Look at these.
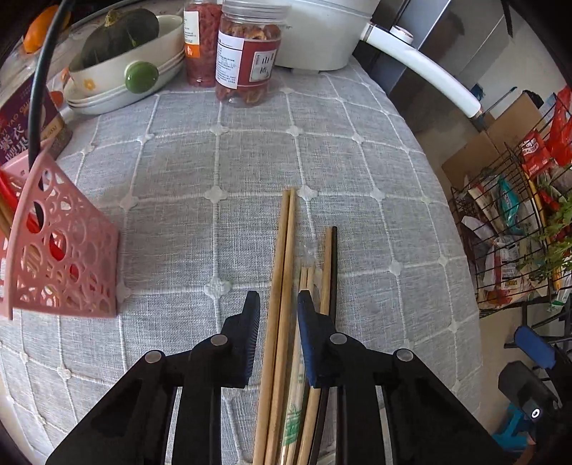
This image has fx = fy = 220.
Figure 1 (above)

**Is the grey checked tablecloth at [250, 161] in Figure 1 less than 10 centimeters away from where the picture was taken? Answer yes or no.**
No.

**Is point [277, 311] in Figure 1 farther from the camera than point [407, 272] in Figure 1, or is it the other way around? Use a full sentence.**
Seen from the camera, of point [277, 311] in Figure 1 and point [407, 272] in Figure 1 the further one is point [407, 272] in Figure 1.

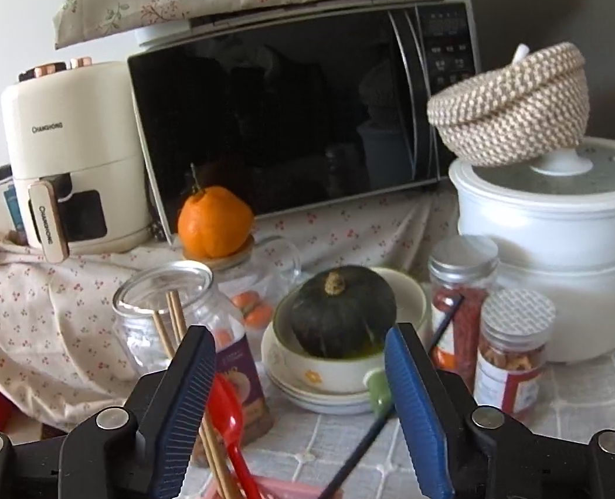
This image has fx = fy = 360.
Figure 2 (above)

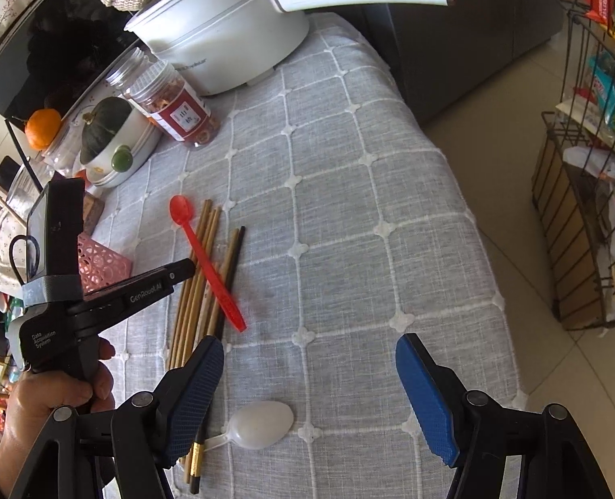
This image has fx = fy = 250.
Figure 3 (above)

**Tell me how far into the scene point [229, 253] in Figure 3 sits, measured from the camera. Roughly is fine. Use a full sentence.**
Along the camera's viewing axis, point [229, 253] in Figure 3 is 26 centimeters out.

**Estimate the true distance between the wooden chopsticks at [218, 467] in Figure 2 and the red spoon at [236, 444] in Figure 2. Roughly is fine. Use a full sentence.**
The Euclidean distance from the wooden chopsticks at [218, 467] in Figure 2 to the red spoon at [236, 444] in Figure 2 measures 2 centimeters.

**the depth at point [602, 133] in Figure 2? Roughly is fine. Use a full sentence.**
The depth of point [602, 133] in Figure 2 is 51 centimeters.

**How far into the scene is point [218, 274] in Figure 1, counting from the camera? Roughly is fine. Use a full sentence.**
The range from the camera to point [218, 274] in Figure 1 is 14 centimeters.

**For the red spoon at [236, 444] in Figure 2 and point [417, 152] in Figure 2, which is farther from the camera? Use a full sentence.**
Looking at the red spoon at [236, 444] in Figure 2 and point [417, 152] in Figure 2, the one further back is point [417, 152] in Figure 2.

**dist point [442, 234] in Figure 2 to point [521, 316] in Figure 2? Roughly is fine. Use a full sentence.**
As the crow flies, point [442, 234] in Figure 2 to point [521, 316] in Figure 2 is 38 centimeters.

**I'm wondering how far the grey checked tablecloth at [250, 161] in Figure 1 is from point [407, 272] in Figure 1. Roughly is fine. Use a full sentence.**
Point [407, 272] in Figure 1 and the grey checked tablecloth at [250, 161] in Figure 1 sit about 17 centimeters from each other.

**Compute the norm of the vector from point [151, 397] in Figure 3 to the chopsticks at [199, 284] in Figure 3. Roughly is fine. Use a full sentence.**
Taking depth into account, point [151, 397] in Figure 3 and the chopsticks at [199, 284] in Figure 3 are 20 centimeters apart.

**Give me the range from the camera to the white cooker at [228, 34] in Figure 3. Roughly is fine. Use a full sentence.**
From the lens, the white cooker at [228, 34] in Figure 3 is about 28 centimeters away.

